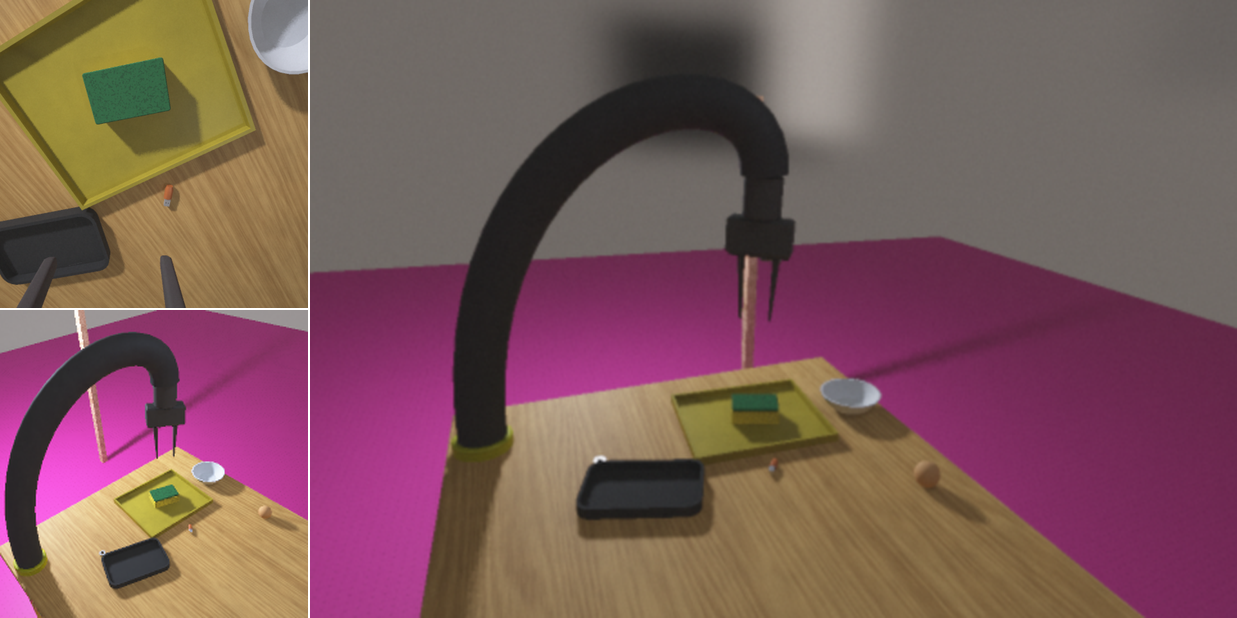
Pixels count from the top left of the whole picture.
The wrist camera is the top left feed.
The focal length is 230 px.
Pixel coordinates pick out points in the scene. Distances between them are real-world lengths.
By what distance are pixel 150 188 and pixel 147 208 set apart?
3.4 cm

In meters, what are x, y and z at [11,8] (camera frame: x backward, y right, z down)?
(-0.241, -0.152, -0.155)

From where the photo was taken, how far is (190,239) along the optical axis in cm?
37.2

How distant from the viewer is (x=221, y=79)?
0.913 ft

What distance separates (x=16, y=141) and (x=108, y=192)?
0.453 ft

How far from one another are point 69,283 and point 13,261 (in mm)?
99

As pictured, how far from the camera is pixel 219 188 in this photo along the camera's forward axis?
33.9 cm

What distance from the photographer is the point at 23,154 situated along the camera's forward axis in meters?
0.303

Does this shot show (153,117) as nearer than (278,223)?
Yes

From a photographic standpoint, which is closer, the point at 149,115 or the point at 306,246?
the point at 149,115

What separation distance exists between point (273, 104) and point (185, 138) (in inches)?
4.59

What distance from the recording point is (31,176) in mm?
315

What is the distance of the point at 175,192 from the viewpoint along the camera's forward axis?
1.108 feet

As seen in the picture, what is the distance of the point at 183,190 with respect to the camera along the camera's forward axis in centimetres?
33.7

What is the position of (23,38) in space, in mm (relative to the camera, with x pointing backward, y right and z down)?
(-240, -138, -123)

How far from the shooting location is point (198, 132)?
30.2 cm
